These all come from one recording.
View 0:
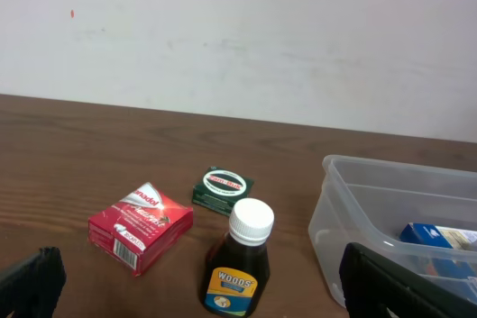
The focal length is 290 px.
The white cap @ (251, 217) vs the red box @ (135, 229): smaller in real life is the white cap.
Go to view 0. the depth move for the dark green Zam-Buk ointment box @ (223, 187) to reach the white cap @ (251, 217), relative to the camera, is closer
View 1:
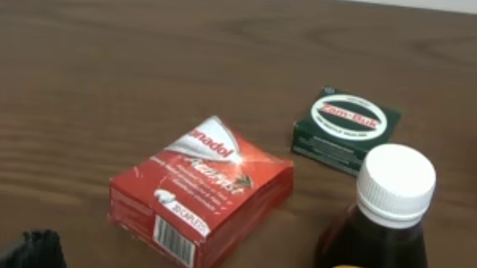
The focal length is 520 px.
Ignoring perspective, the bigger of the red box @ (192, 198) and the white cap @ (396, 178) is the red box.
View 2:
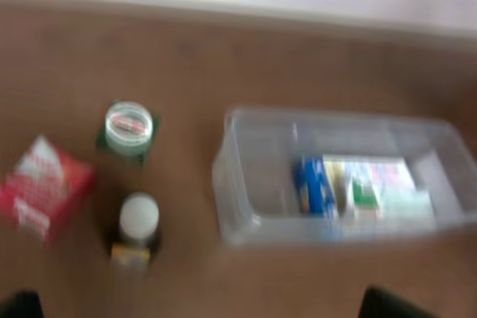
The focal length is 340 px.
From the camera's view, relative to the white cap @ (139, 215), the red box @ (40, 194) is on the left.
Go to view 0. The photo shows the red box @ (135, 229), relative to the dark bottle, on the left.
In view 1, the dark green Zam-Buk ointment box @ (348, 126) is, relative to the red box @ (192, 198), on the right.
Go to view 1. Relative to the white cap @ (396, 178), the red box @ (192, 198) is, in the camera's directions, 97 mm left, 27 mm down and 77 mm forward.
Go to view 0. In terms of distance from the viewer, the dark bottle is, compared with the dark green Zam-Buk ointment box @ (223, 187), closer.
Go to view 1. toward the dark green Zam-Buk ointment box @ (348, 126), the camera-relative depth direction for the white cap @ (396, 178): farther
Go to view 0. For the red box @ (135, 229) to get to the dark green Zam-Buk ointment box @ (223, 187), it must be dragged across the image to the right.
